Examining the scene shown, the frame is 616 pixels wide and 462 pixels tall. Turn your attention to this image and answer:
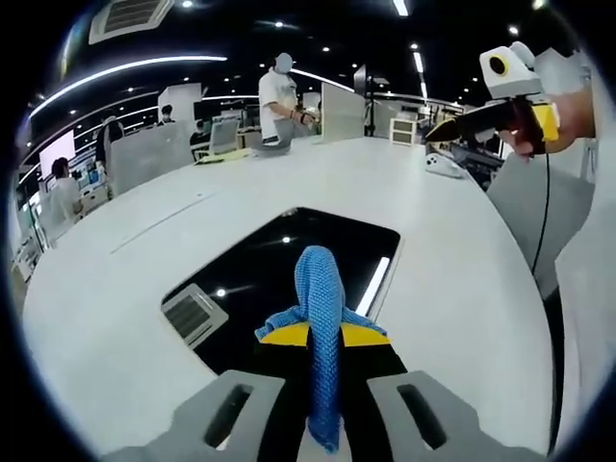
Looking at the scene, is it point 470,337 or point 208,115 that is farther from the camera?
point 208,115

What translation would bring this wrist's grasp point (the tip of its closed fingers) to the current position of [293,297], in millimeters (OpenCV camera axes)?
(-19, -1, 31)

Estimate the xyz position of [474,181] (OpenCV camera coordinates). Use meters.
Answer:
(0.529, -0.185, 0.534)

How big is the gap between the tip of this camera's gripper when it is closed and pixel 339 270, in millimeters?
65

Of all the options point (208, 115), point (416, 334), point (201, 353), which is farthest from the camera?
point (208, 115)

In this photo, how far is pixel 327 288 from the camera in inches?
4.64

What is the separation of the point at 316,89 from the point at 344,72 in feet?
3.283

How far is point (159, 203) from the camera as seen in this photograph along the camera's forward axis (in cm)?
37.1

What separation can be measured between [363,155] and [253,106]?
580.0cm

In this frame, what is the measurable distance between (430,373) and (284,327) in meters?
0.102

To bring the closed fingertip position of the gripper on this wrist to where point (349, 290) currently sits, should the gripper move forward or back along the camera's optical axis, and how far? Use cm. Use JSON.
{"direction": "forward", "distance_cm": 3.9}

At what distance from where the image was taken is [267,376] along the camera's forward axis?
0.186ft

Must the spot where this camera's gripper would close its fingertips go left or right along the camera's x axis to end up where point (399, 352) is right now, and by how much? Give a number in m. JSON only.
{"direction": "right", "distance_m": 0.057}

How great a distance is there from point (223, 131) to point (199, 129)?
1.884 meters

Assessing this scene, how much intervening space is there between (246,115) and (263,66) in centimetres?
150.5

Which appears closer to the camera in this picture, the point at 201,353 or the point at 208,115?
the point at 201,353

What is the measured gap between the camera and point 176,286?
0.529 ft

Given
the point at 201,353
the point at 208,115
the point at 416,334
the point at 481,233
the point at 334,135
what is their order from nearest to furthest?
the point at 201,353 < the point at 416,334 < the point at 481,233 < the point at 334,135 < the point at 208,115

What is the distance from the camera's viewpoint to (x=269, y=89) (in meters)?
1.233

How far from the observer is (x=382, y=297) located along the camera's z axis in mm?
155

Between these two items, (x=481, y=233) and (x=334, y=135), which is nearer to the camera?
(x=481, y=233)

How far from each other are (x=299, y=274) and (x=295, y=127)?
168.9cm

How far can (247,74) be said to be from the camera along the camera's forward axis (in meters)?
4.125

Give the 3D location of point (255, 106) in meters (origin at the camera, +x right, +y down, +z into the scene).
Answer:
(-1.892, -3.776, 4.884)

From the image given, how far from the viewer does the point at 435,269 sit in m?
0.186

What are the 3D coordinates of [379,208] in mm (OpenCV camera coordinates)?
(94, -42, 311)

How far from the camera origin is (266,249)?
0.210 metres
